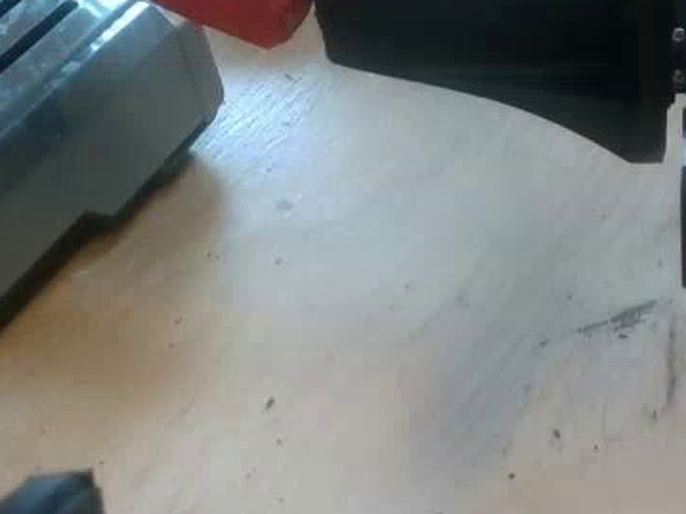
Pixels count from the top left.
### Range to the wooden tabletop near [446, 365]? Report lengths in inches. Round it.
The camera is 14 in from the wooden tabletop near [446, 365].

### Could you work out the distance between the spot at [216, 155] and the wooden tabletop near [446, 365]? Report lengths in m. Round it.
About 0.12 m apart.

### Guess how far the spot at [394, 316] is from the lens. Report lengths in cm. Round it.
37 cm, roughly.

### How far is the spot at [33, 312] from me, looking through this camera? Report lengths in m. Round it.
The depth is 0.36 m.

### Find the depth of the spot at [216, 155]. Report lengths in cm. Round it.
Estimated at 42 cm.

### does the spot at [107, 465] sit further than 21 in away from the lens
no

